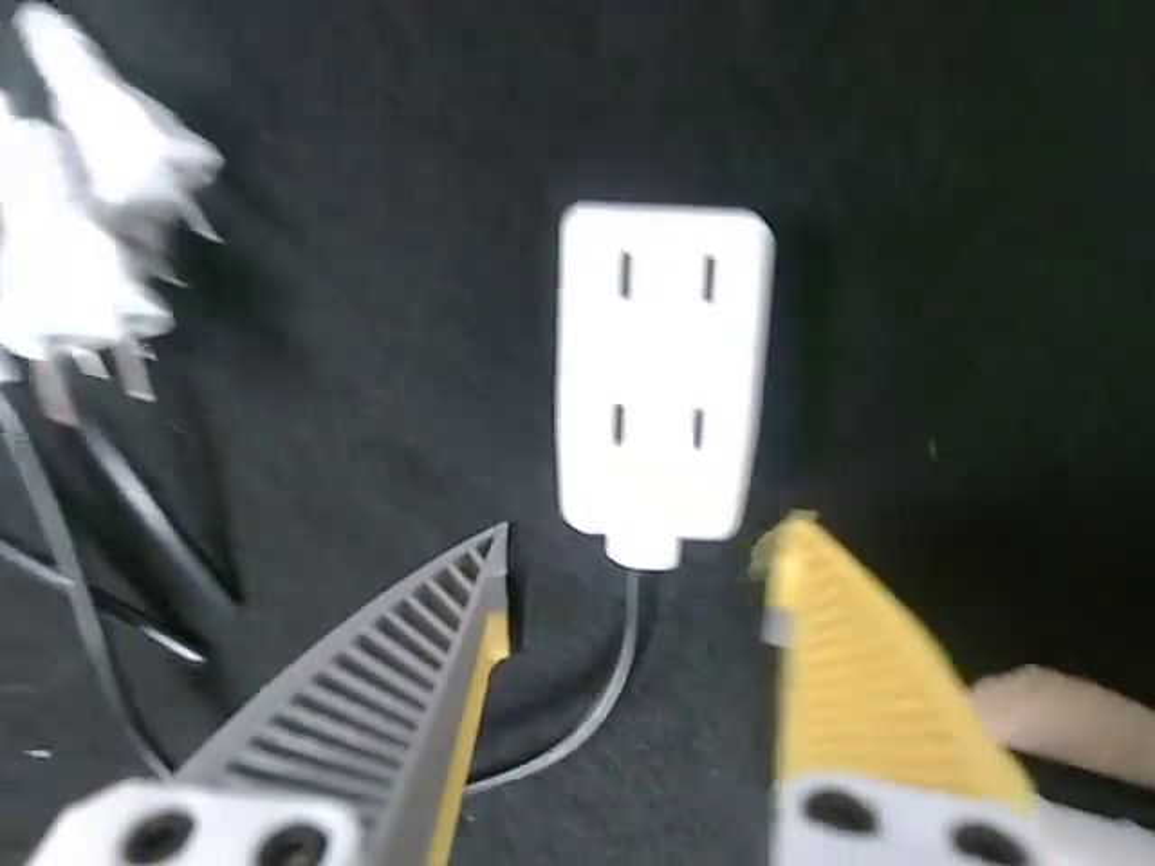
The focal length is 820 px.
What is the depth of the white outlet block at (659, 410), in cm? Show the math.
Real size ≈ 5.7 cm
Edge pixels: (653, 571), (668, 207)
Size in pixels = √((668 - 653)² + (571 - 207)²) = 364 px
Depth = focal length × real size / size in pixels = 820 × 5.7 / 364 = 12.8 cm
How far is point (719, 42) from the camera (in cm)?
13.4
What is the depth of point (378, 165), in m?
0.152
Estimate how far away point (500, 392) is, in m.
0.155
